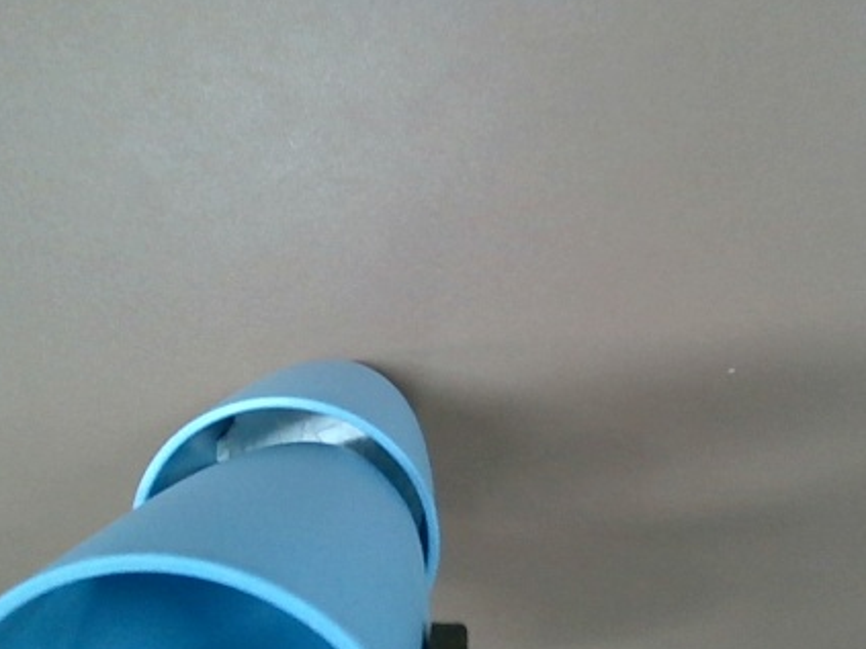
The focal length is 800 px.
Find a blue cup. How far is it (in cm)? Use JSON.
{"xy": [261, 584], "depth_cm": 11.8}
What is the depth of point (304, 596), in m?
0.12
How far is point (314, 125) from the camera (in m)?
0.29
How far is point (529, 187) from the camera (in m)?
0.29
